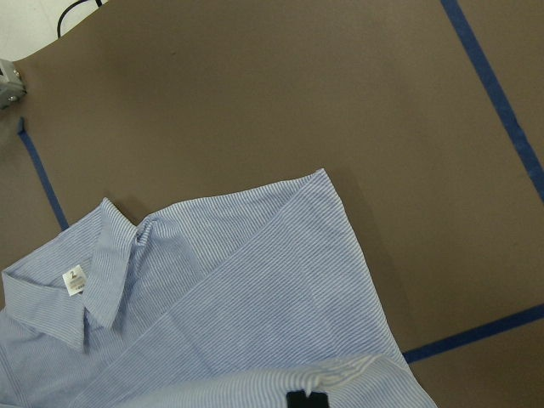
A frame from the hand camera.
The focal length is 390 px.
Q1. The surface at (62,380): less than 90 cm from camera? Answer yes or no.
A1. yes

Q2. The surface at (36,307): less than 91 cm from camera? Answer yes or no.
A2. yes

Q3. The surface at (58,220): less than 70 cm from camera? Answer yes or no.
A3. yes

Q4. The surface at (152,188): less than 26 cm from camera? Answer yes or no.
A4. no

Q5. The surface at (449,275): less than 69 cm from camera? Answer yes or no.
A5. yes

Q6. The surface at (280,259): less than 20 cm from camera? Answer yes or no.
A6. no

